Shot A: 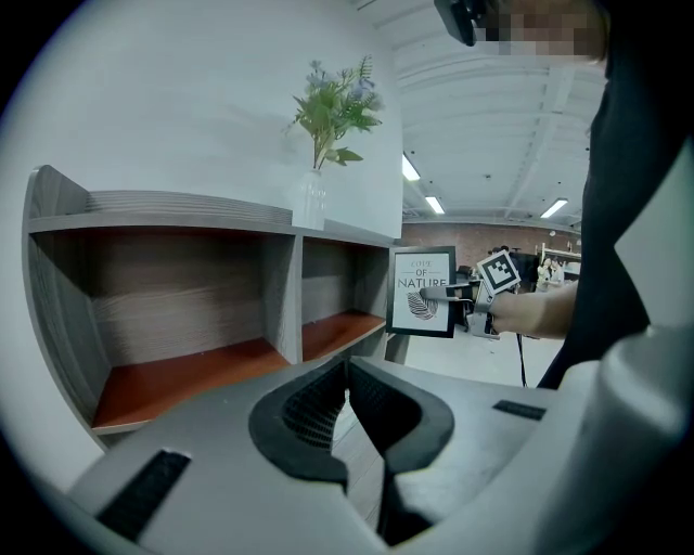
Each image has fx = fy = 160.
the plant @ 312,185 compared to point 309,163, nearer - The plant @ 312,185
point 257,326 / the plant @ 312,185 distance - 312 mm
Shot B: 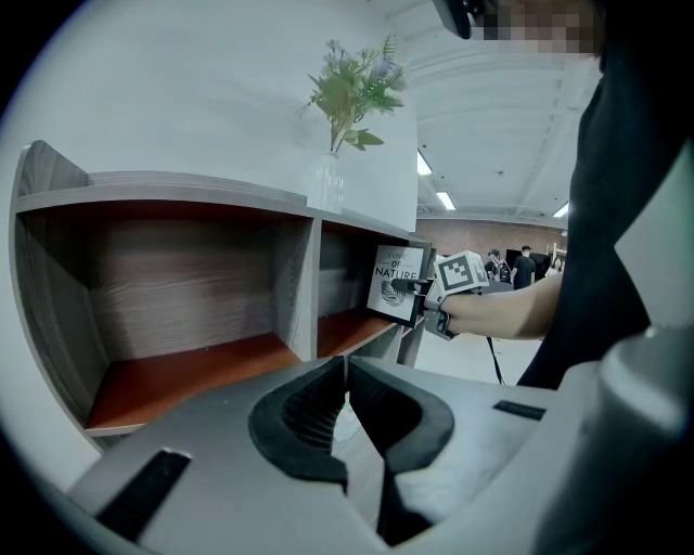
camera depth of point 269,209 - 147 mm
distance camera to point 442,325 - 290 mm
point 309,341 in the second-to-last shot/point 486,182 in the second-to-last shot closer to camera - Point 309,341 in the second-to-last shot
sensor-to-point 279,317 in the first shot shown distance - 265 mm
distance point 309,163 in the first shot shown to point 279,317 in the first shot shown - 367 mm
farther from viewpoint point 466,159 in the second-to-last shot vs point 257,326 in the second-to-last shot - Point 466,159 in the second-to-last shot
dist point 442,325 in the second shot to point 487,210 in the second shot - 6509 mm
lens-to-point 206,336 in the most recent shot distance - 213 mm
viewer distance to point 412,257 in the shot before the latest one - 372 mm
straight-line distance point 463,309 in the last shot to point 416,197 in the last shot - 711 mm
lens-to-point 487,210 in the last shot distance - 4381 mm
